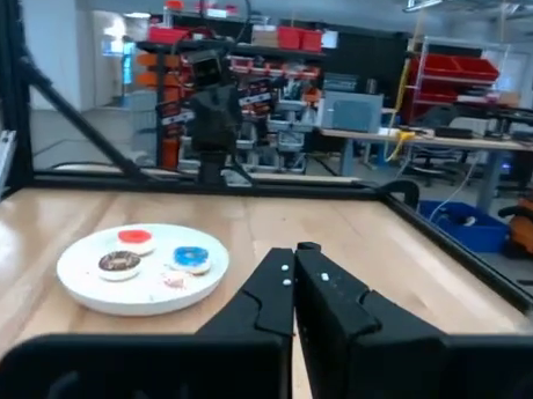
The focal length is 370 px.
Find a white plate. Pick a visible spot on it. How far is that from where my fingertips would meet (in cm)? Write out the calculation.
Where the fingertips would meet: at (292, 256), depth ≈ 10.9 cm
White plate: at (136, 296), depth ≈ 37.3 cm
Forward = object depth - fingertip depth = 37.3 - 10.9 = 26.4 cm
Right of the fingertips ≈ -13.1 cm
Down from the fingertips ≈ 8.6 cm
Total distance = √(forward² + right² + down²) = √(26.4² + (-13.1)² + 8.6²) = 30.7 cm
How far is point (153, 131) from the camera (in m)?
2.50
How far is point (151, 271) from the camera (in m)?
0.42
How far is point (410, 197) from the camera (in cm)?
80.0
